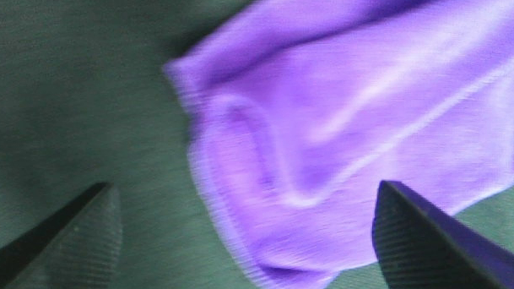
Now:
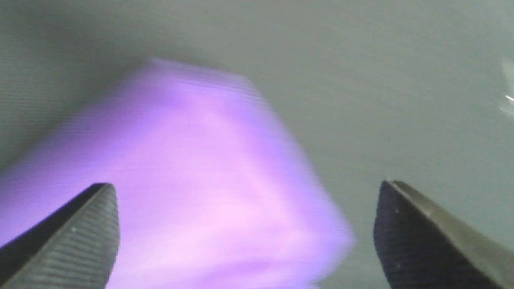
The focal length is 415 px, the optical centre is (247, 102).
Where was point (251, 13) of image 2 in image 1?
out of view
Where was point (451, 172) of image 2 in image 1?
out of view
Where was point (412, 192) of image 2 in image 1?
on the gripper
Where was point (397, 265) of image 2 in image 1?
on the gripper
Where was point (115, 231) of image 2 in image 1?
on the gripper
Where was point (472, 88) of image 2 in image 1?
out of view
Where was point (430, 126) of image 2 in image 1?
out of view
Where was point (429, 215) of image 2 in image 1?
on the gripper
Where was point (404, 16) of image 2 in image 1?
out of view
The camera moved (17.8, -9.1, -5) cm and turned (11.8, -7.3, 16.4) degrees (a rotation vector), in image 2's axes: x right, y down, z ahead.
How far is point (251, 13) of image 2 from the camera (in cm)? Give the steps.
Match in image 1: out of view, so can't triangulate
Depth ≈ 28.6 cm
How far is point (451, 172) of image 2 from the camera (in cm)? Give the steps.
Match in image 1: out of view, so can't triangulate
Depth ≈ 30.0 cm
